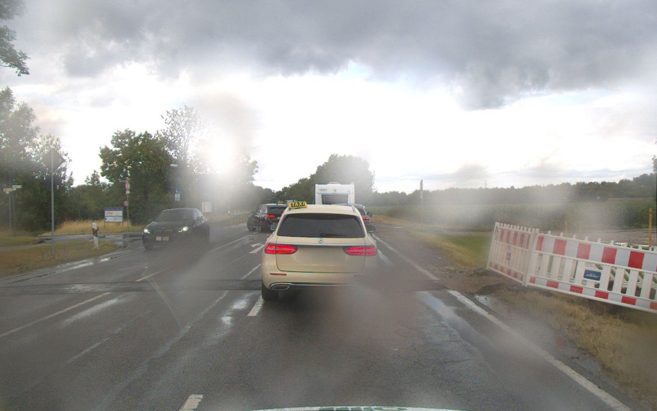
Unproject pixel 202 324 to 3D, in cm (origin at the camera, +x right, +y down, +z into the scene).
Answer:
(-169, 149, 710)

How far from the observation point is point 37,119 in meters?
23.2

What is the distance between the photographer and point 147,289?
32.9ft

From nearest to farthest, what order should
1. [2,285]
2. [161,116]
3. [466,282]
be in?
[466,282] < [2,285] < [161,116]

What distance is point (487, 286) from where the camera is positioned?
34.2 ft

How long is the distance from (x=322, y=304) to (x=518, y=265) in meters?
4.55

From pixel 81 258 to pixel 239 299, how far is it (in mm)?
10153

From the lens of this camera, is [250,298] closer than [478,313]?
No

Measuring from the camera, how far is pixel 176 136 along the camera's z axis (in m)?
61.1

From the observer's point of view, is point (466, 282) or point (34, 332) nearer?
point (34, 332)

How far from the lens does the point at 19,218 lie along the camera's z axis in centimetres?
5747

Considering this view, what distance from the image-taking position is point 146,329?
6.72m

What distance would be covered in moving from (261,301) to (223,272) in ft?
15.3

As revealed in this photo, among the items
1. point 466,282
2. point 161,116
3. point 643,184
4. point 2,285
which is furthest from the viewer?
point 161,116

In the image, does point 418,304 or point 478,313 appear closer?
point 478,313

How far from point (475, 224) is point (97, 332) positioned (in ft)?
124

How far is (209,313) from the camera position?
302 inches

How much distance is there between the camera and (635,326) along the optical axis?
8.07m

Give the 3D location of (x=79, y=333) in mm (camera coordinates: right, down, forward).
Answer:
(-3057, 1506, 6651)

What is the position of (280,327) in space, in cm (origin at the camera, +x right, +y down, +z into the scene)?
(-73, 162, 752)

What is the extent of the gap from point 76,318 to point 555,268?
955 centimetres

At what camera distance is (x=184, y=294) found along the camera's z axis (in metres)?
9.34

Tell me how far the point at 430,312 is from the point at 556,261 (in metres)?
5.54
